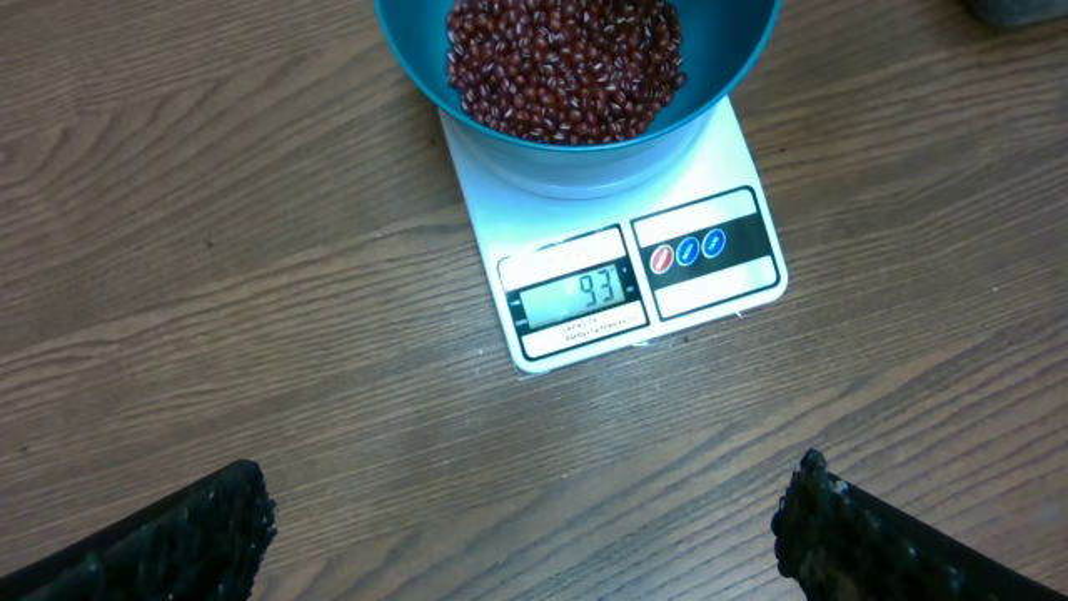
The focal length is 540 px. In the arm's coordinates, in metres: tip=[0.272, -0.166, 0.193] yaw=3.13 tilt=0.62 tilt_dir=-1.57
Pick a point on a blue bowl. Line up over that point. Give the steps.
Blue bowl: at (728, 25)
Spot straight below the gripper: (533, 423)
Error right in the picture ~ 0.087 m
Error up in the picture ~ 0.183 m
Picture right, in the arm's axes = (cos(yaw), sin(yaw)) = (cos(3.13), sin(3.13)) = (-1.000, 0.012)
Picture up, in the arm's axes = (-sin(yaw), cos(yaw)) = (-0.012, -1.000)
Move = error right * picture right + error up * picture up = 0.087 * (-1.000, 0.012) + 0.183 * (-0.012, -1.000) = (-0.089, -0.182) m
Target = tip + move = (0.272, -0.166) + (-0.089, -0.182) = (0.183, -0.348) m
Length of the move = sqrt((-0.089)**2 + (-0.182)**2) = 0.203 m
Already lined up (within 0.02 m)? 0.203 >= 0.02, so no
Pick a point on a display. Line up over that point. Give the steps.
Display: at (588, 291)
Spot straight below the gripper: (533, 423)
Error right in the picture ~ 0.027 m
Error up in the picture ~ 0.069 m
Picture right, in the arm's axes = (cos(yaw), sin(yaw)) = (cos(3.13), sin(3.13)) = (-1.000, 0.012)
Picture up, in the arm's axes = (-sin(yaw), cos(yaw)) = (-0.012, -1.000)
Move = error right * picture right + error up * picture up = 0.027 * (-1.000, 0.012) + 0.069 * (-0.012, -1.000) = (-0.028, -0.069) m
Target = tip + move = (0.272, -0.166) + (-0.028, -0.069) = (0.244, -0.235) m
Length of the move = sqrt((-0.028)**2 + (-0.069)**2) = 0.074 m
Already lined up (within 0.02 m)? 0.074 >= 0.02, so no
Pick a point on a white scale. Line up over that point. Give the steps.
White scale: at (624, 266)
Spot straight below the gripper: (533, 423)
Error right in the picture ~ 0.046 m
Error up in the picture ~ 0.083 m
Picture right, in the arm's axes = (cos(yaw), sin(yaw)) = (cos(3.13), sin(3.13)) = (-1.000, 0.012)
Picture up, in the arm's axes = (-sin(yaw), cos(yaw)) = (-0.012, -1.000)
Move = error right * picture right + error up * picture up = 0.046 * (-1.000, 0.012) + 0.083 * (-0.012, -1.000) = (-0.047, -0.082) m
Target = tip + move = (0.272, -0.166) + (-0.047, -0.082) = (0.225, -0.248) m
Length of the move = sqrt((-0.047)**2 + (-0.082)**2) = 0.095 m
Already lined up (within 0.02 m)? 0.095 >= 0.02, so no
